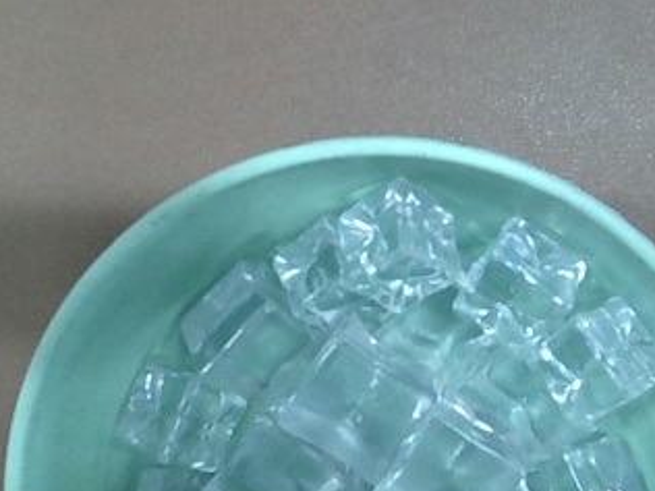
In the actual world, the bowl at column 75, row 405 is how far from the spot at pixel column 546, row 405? 92 mm
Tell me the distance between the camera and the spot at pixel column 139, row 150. 193 mm
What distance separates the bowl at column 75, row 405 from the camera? 160 mm
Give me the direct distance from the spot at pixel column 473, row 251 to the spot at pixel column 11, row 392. 121 mm
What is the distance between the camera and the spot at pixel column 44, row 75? 194 mm
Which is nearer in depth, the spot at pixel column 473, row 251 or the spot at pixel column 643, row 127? the spot at pixel column 473, row 251
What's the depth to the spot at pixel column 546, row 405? 155 mm
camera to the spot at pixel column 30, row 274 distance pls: 198 mm
